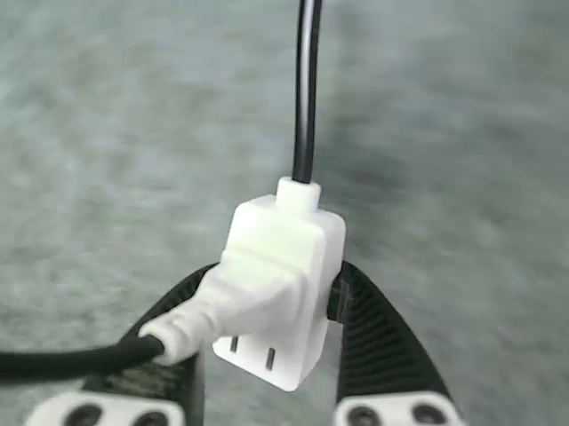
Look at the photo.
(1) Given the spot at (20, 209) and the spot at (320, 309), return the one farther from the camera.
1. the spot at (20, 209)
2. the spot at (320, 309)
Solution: 1
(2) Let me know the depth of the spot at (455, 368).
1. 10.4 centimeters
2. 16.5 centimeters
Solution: 2
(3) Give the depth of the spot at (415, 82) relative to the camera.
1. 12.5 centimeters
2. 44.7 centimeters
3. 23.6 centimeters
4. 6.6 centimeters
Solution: 1
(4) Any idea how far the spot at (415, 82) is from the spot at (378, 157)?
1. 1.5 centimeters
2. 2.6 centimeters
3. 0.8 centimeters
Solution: 2
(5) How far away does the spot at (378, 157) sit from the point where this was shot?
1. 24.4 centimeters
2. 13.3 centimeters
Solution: 2
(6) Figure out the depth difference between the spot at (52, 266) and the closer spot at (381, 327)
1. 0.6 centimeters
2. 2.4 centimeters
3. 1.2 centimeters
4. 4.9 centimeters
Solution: 4
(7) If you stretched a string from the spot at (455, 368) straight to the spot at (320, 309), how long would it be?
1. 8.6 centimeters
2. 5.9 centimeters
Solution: 1
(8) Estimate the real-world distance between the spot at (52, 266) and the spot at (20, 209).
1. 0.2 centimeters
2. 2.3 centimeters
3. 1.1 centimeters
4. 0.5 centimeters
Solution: 2
